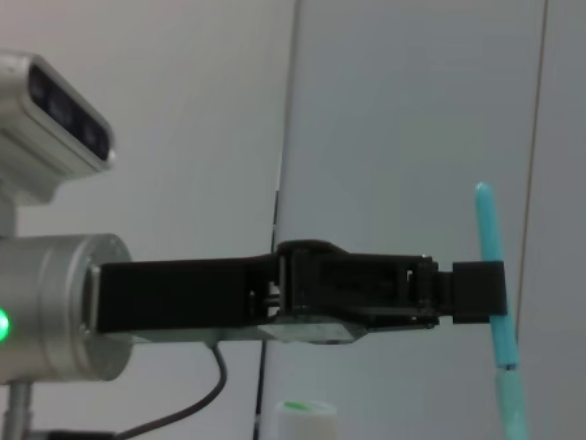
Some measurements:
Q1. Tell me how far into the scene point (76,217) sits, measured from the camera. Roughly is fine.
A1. That's 0.85 m.

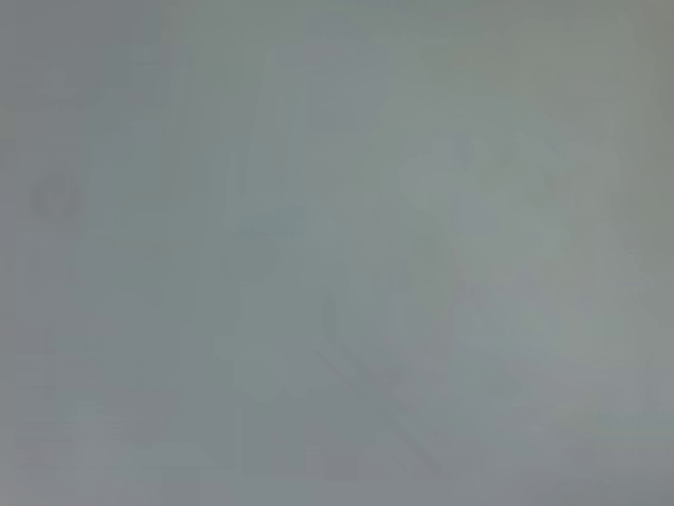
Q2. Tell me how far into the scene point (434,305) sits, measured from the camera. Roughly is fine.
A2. That's 0.21 m.

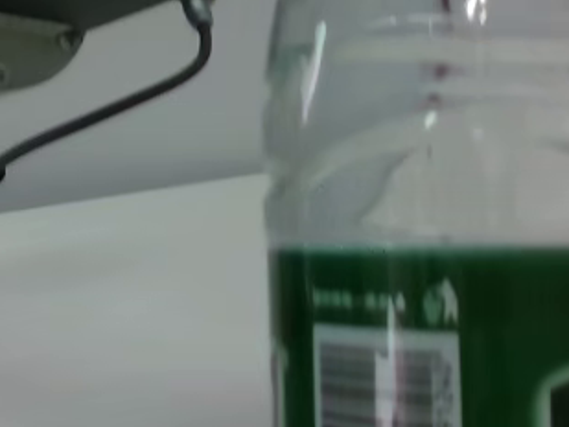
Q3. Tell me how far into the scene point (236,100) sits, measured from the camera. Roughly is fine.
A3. That's 0.80 m.

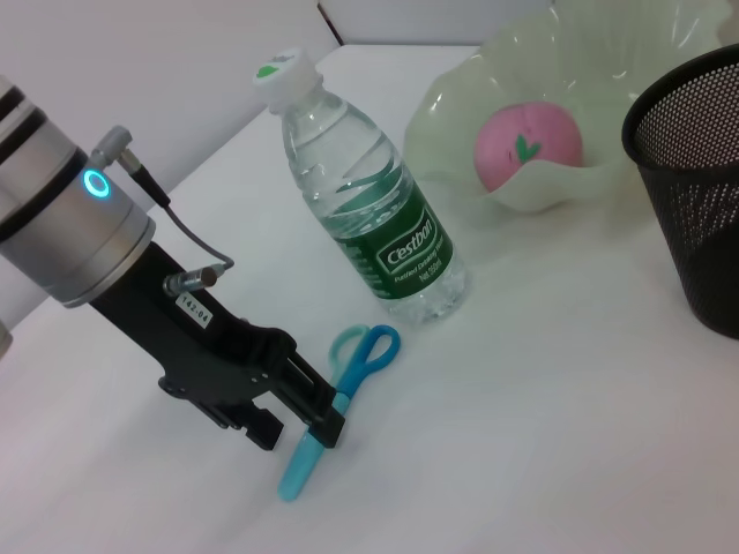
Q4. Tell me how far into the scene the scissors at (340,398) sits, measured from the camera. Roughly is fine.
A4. That's 0.41 m.

